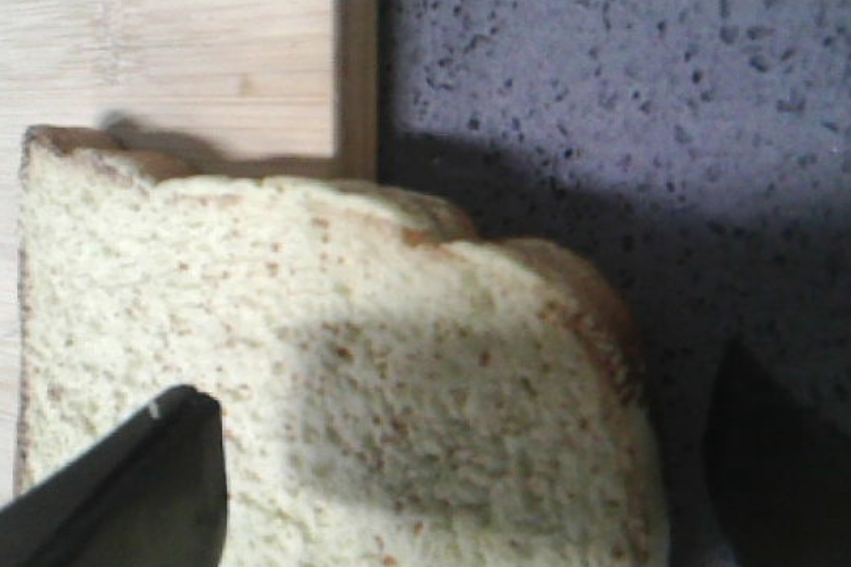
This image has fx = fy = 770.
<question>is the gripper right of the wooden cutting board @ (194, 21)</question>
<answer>yep</answer>
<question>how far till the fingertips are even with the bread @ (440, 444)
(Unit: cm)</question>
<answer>1.1 centimetres</answer>
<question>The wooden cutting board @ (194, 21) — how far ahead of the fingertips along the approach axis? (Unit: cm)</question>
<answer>7.6 centimetres</answer>
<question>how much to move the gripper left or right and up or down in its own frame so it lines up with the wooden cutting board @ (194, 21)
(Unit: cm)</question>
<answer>left by 5.8 centimetres and up by 5.2 centimetres</answer>
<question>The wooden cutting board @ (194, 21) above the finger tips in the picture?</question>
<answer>yep</answer>
